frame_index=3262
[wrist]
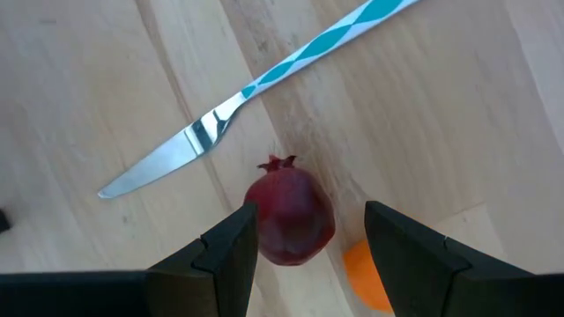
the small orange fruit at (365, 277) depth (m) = 0.149
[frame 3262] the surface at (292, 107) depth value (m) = 0.164
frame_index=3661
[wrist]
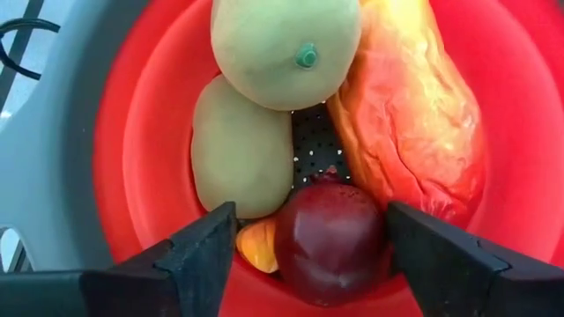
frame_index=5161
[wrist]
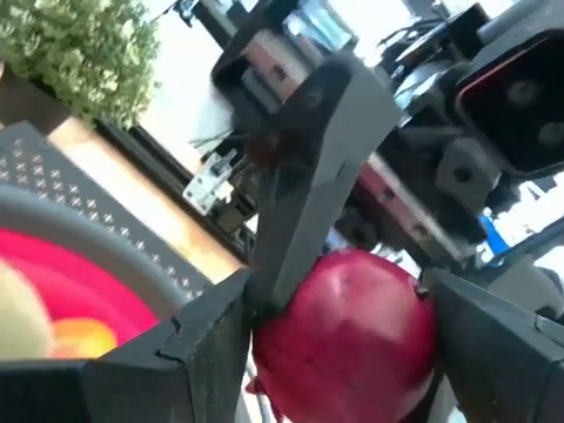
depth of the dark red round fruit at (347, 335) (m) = 0.085
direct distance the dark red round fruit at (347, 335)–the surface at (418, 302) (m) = 0.021
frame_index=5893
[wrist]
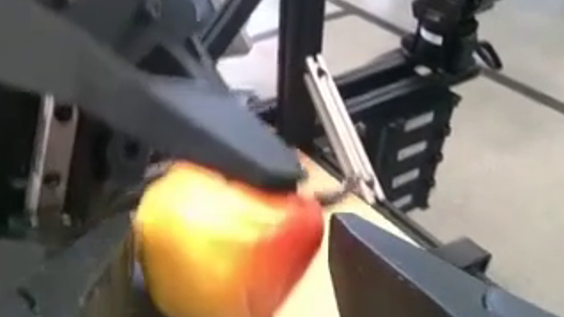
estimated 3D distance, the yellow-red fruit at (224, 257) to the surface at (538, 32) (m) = 2.956
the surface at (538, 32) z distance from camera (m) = 2.763
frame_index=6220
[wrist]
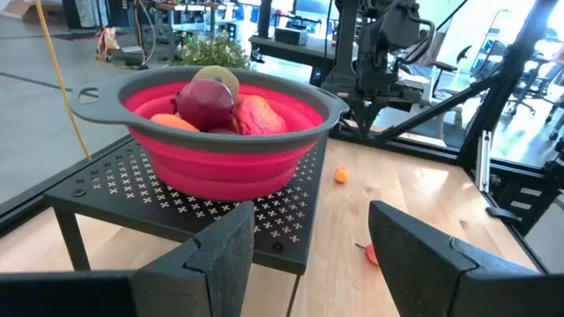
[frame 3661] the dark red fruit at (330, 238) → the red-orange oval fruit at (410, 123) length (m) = 0.050
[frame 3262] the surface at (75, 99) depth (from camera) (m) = 0.176
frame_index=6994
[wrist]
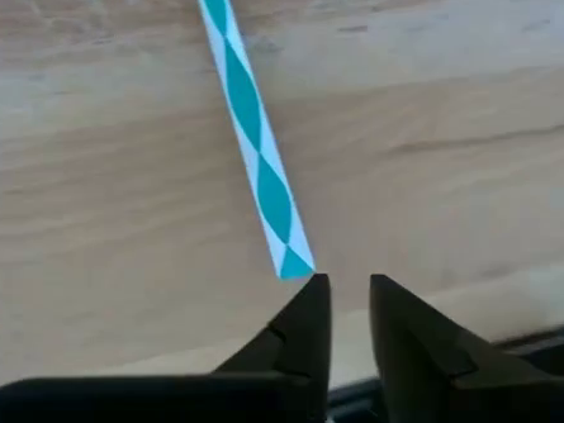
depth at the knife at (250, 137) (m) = 0.130
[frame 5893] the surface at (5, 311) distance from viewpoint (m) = 0.065
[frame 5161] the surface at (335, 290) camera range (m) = 0.088
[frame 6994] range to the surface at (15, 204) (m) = 0.128
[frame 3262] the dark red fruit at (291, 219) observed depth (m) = 0.126
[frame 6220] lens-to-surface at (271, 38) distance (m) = 1.209
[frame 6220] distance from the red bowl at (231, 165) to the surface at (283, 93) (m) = 0.156
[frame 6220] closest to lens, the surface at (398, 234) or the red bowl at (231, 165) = surface at (398, 234)
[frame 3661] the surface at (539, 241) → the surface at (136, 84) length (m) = 0.167
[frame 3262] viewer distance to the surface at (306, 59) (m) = 0.158
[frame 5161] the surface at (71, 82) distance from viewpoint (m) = 0.380
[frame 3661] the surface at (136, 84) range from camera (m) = 0.117
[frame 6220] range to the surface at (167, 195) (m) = 0.247
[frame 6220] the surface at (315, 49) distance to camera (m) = 1.120
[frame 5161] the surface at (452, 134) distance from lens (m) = 0.145
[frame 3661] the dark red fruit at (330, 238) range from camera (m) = 0.101
